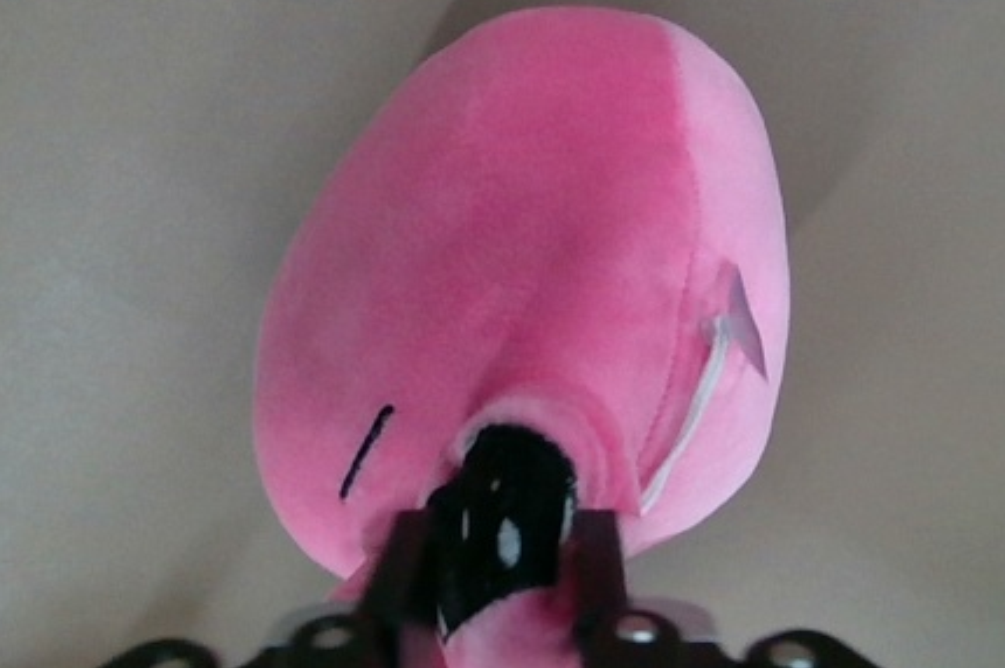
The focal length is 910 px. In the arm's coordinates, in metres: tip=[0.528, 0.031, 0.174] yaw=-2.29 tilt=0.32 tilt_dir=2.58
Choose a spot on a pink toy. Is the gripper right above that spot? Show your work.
Pink toy: pixel (513, 253)
Where the gripper would land: (504, 559)
Error right in the image ≈ 0.004 m
Error up in the image ≈ 0.044 m
Image right, in the arm's axes = (cos(yaw), sin(yaw)) = (cos(-2.29), sin(-2.29)) = (-0.659, -0.752)
Image up, in the arm's axes = (-sin(yaw), cos(yaw)) = (0.752, -0.659)
Move = error right × image right + error up × image up = 0.004 × (-0.659, -0.752) + 0.044 × (0.752, -0.659) = (0.030, -0.032) m
New position = tip + move = (0.528, 0.031) + (0.030, -0.032) = (0.558, -0.001) m
Length of the move = √(0.030² + (-0.032)²) = 0.044 m
Lined up (within 0.02 m)? 0.044 ≥ 0.02, so no
